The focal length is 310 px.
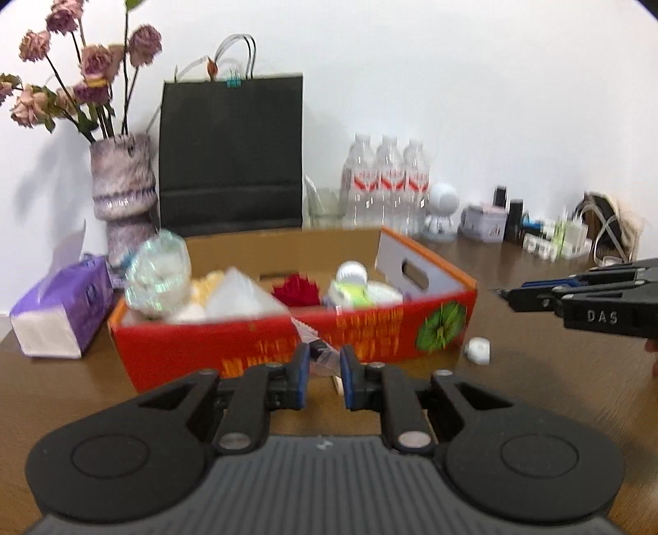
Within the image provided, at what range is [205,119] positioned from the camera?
445 mm

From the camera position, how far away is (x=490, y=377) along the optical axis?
25.7 cm

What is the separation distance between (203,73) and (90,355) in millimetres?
518

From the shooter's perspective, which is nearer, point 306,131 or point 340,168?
point 306,131

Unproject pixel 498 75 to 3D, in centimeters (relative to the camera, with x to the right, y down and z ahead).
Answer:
(47.8, -55.5, 61.6)

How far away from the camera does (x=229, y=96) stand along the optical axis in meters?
0.444

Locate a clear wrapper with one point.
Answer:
(319, 356)

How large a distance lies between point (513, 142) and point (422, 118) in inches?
12.76

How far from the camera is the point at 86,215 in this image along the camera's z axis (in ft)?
1.740

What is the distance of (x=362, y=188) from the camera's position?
0.613 meters

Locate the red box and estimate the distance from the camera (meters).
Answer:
[230, 342], 0.220 meters

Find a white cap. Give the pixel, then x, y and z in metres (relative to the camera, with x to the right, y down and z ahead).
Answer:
[478,350], at (0.157, 0.076, 0.283)

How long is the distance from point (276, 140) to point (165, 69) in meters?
0.313

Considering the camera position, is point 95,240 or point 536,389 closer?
point 536,389

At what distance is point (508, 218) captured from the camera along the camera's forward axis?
0.702m

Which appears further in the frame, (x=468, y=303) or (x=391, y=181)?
(x=391, y=181)

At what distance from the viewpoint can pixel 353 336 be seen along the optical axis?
9.77 inches

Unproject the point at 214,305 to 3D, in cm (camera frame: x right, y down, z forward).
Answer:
(-9.4, 2.5, 24.8)

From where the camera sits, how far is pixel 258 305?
0.233m

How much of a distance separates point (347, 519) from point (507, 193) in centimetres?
94.7
